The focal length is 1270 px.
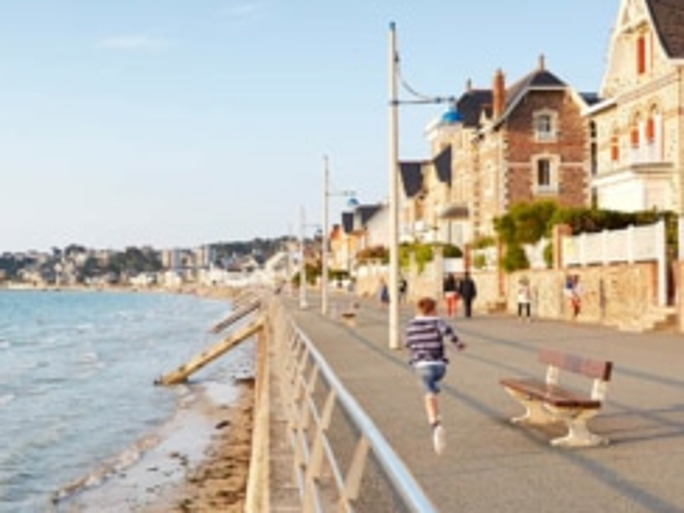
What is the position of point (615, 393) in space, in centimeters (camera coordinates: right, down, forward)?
(305, 156, 1500)

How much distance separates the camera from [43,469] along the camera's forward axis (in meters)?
18.6

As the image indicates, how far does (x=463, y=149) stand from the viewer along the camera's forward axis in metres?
65.5

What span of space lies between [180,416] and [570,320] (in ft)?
43.8

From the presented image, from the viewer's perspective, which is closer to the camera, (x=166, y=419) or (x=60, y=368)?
(x=166, y=419)

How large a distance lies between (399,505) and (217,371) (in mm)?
30905

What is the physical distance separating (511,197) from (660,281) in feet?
97.5

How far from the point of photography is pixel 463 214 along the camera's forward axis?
62638mm

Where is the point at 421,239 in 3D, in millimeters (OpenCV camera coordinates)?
(4616, -1009, 76979)

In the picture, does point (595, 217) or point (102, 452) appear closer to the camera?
point (102, 452)

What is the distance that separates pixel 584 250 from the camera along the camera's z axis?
114ft

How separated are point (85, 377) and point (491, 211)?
91.1 feet

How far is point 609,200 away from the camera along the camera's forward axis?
44.2 metres

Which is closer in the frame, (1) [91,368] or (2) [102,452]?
(2) [102,452]

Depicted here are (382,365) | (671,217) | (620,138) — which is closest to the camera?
(382,365)

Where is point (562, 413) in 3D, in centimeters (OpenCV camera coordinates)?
(180, 131, 1097)

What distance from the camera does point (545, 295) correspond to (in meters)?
38.3

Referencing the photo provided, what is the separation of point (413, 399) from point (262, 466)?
396 cm

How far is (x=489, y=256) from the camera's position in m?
46.3

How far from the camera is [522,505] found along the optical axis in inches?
320

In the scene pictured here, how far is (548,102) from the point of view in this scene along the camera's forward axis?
58.6 metres

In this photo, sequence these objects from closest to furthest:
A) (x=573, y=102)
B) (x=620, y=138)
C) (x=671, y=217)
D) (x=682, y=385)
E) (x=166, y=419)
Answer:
1. (x=682, y=385)
2. (x=166, y=419)
3. (x=671, y=217)
4. (x=620, y=138)
5. (x=573, y=102)

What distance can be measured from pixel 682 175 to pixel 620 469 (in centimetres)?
3110
